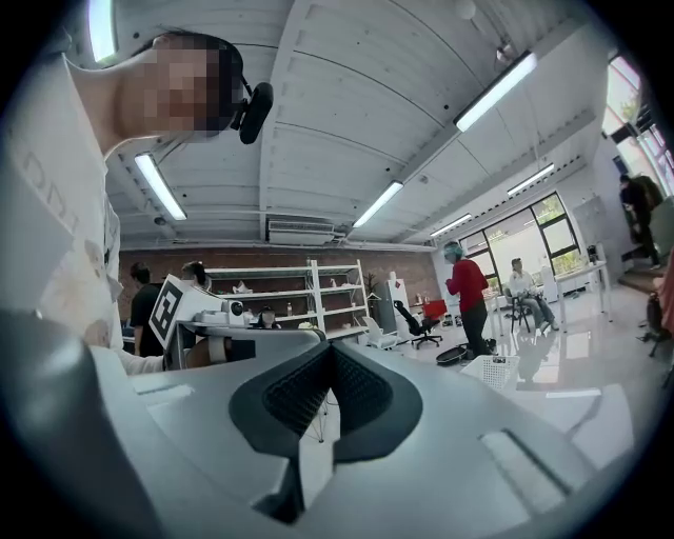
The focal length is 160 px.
How far does the camera sit from the surface at (x=348, y=314)? 3.59 m
The surface at (x=300, y=134) vs the surface at (x=331, y=238): is the first one nearer the camera? yes
Range to the surface at (x=416, y=137)? 1.55 m
Please tell me the depth of the surface at (x=204, y=205) as seen from the camera. 2.11 m
